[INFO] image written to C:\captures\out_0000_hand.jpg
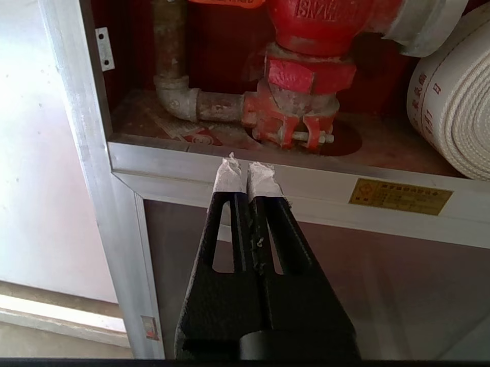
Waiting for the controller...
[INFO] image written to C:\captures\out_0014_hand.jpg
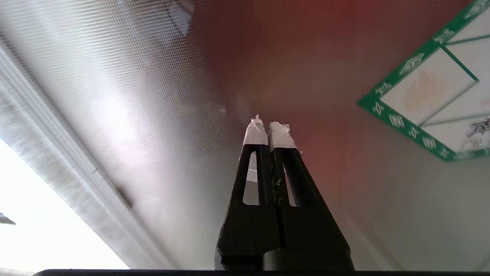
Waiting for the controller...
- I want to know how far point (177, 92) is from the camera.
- 0.252 m
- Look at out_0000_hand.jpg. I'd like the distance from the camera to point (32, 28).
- 0.488 m
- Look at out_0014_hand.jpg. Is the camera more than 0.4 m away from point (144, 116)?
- no
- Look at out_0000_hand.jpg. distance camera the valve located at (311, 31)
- 0.296 m
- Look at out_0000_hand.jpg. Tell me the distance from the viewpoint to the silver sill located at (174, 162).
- 0.352 m
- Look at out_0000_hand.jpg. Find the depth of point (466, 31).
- 0.329 m
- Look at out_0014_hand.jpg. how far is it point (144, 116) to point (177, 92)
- 0.045 m
